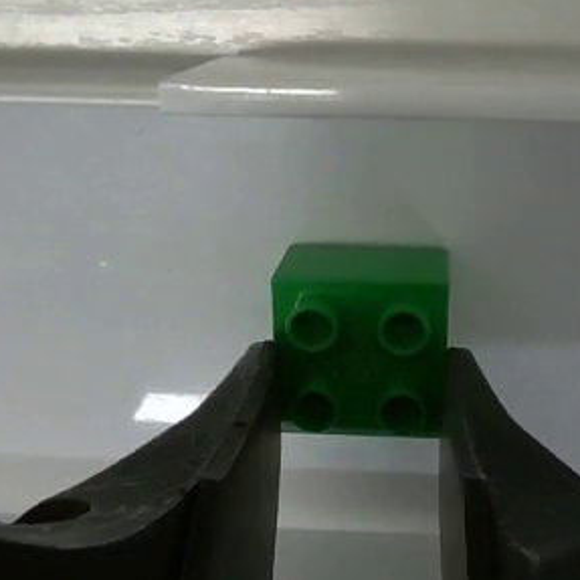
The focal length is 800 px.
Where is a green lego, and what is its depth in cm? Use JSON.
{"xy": [362, 310], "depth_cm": 13.9}
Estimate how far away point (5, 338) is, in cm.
16.5
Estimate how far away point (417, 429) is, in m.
0.14
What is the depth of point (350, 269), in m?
0.14
